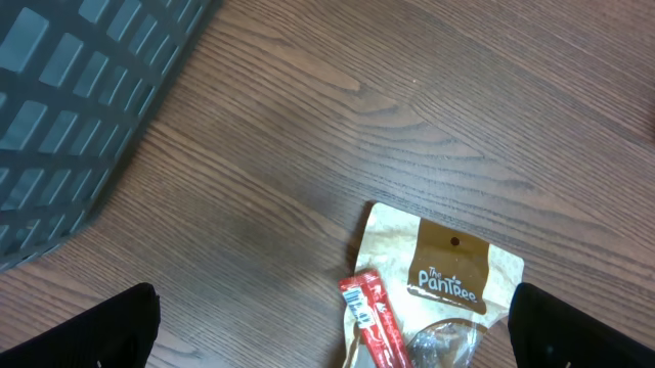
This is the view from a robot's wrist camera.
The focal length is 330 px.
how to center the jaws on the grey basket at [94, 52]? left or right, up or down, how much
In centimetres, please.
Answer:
left: 12.2, up: 5.9
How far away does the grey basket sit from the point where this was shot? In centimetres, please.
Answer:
17.2
